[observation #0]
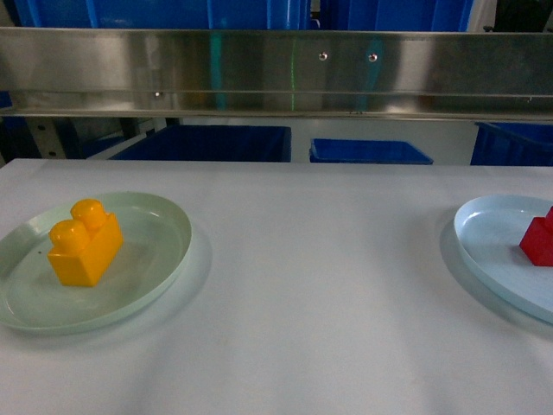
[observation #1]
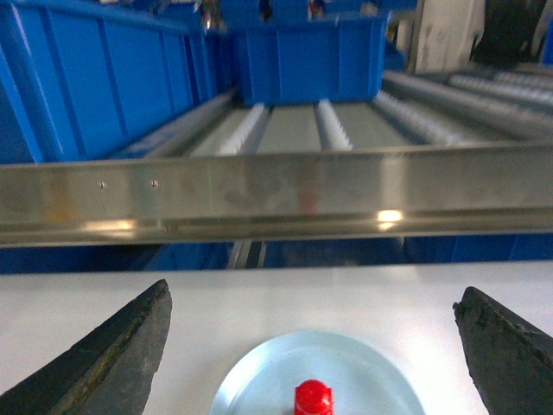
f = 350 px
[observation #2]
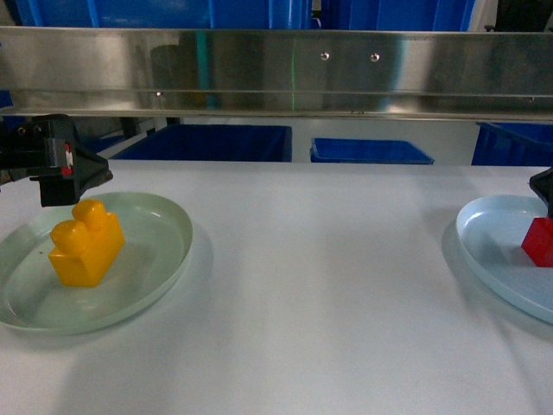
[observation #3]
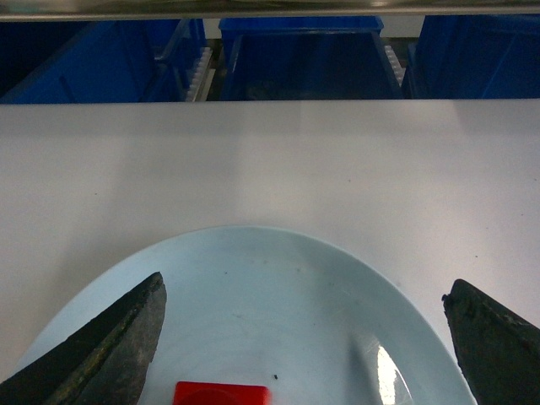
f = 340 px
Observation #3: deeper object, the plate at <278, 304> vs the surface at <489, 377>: The plate at <278, 304>
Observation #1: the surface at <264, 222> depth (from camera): 39 centimetres
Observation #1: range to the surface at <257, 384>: 33 centimetres
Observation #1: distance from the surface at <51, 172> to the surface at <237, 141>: 23 centimetres
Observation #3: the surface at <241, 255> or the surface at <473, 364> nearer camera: The surface at <473, 364>
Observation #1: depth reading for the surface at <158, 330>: 9 centimetres
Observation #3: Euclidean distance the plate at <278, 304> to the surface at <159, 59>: 68 centimetres
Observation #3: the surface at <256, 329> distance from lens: 15 centimetres
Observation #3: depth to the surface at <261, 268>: 17 centimetres
